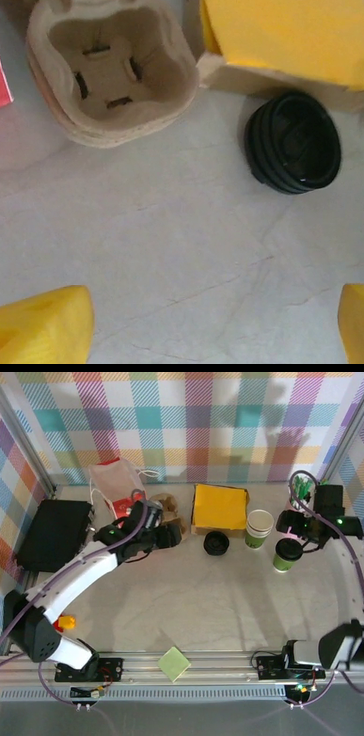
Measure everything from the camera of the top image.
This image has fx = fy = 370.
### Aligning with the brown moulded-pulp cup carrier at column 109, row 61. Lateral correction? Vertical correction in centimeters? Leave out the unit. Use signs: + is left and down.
[+8.0, -1.9]

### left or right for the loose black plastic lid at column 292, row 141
right

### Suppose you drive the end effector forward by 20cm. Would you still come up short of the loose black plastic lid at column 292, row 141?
Yes

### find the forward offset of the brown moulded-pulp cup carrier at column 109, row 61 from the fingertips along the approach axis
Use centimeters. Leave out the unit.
22.7

